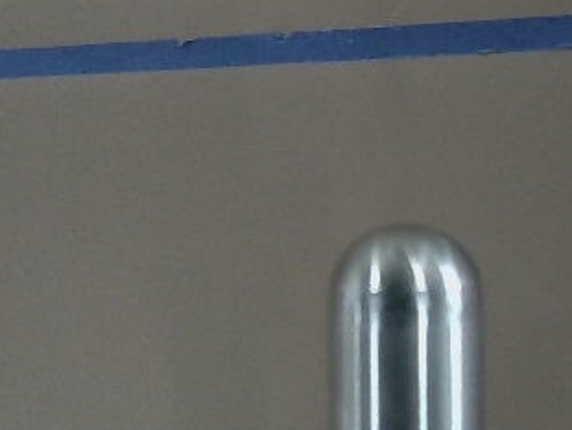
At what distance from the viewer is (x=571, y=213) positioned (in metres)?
0.240

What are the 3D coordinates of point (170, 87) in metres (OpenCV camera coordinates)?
(-0.036, -0.040, 0.274)

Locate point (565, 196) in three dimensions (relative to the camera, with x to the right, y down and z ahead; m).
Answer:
(0.080, -0.005, 0.241)

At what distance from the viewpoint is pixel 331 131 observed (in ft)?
0.851

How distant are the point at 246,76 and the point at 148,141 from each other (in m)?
0.038

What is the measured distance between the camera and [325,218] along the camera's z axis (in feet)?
0.854

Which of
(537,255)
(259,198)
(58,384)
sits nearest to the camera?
(537,255)

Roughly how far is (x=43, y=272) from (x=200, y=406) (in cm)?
6.8

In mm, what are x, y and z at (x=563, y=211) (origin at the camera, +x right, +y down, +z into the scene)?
(79, -1, 241)

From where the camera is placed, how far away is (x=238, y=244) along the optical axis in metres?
0.268

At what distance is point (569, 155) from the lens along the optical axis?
240 millimetres

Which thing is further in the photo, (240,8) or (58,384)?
(58,384)

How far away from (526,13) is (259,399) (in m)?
0.141

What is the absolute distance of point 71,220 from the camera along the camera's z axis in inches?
11.21

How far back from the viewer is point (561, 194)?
24.1 cm

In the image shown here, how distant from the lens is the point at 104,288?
0.282 metres

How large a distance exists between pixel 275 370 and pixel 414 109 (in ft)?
0.295

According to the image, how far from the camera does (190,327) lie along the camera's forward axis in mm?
274

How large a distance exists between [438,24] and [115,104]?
0.106m

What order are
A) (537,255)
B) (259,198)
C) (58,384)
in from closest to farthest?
(537,255) < (259,198) < (58,384)

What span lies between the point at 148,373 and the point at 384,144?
10.5 cm

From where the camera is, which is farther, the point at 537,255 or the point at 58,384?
the point at 58,384

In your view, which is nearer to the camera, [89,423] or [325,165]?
[325,165]
